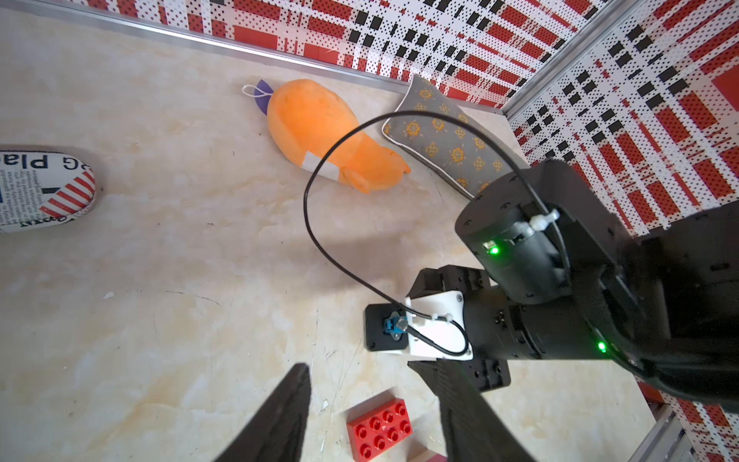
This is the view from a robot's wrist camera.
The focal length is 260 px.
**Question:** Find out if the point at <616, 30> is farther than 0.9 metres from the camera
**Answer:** no

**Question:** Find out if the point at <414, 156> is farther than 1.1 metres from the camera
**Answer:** no

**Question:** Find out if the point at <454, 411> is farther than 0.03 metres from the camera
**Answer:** yes

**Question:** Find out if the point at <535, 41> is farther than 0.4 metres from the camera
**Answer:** yes

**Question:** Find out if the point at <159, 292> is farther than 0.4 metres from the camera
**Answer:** no

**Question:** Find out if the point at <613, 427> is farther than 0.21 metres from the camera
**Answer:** yes

